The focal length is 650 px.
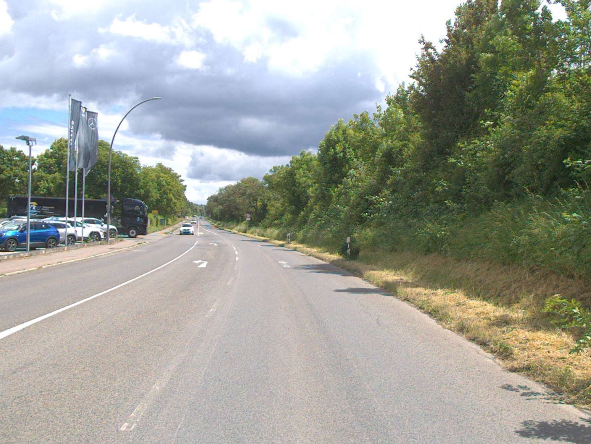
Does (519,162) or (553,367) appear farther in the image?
(519,162)

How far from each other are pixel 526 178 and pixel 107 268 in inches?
567

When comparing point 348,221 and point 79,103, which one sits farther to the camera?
point 79,103

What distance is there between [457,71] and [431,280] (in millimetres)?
8992

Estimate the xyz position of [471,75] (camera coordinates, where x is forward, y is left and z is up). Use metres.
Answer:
(21.72, -5.94, 4.70)

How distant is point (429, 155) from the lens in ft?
81.3

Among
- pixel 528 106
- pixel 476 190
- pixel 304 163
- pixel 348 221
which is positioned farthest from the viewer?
pixel 304 163

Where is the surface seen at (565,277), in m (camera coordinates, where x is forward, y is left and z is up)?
(10.32, -4.36, -0.86)

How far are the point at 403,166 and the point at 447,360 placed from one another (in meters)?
26.4

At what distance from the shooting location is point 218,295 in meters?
13.7

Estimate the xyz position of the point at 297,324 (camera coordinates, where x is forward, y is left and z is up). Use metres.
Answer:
(9.80, -0.03, -1.48)

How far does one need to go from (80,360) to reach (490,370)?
4.44 meters

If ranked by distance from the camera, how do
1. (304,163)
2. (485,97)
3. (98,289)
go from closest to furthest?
(98,289) → (485,97) → (304,163)

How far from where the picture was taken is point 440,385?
609cm

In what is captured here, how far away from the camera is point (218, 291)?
14.7 metres

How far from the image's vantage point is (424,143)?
2896cm

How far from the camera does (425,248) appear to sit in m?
19.8

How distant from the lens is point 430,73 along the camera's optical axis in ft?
74.1

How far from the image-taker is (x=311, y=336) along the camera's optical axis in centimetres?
882

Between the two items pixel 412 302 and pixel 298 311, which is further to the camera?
pixel 412 302

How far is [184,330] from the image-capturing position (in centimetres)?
928

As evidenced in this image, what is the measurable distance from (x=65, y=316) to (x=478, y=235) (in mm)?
9247

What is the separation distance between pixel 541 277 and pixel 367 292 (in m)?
4.38
